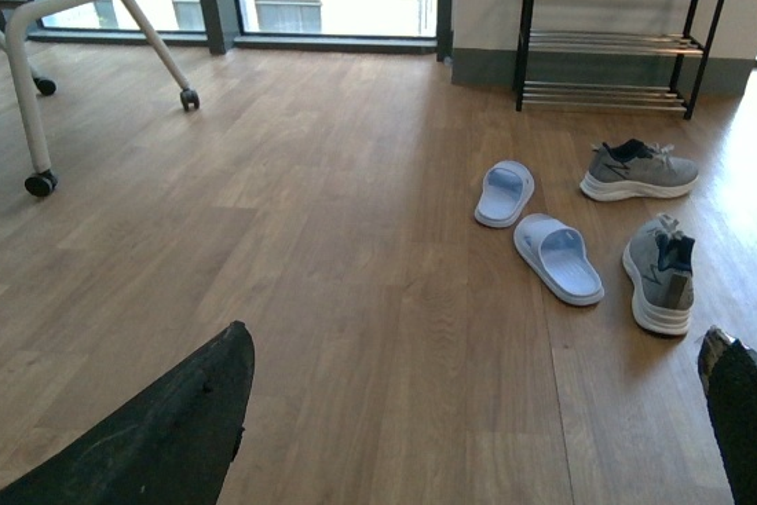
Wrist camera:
Let me know the length of the sneaker at pixel (632, 169). Give it in cm.
Estimated 22.8 cm.
distance from camera to the sneaker at pixel (632, 169), in cm?
Estimated at 111.1 cm.
Measure the width of the sneaker at pixel (632, 169) from the image. Give it in cm.
Just about 11.8 cm.
Find the real distance, not the image one, between the caster wheel at pixel (41, 185) and the rack at pixel (684, 47). Give it in cm.
161.0 cm
Compute the depth of the caster wheel at pixel (41, 185) in camera coordinates. Give it in cm.
117.6 cm.
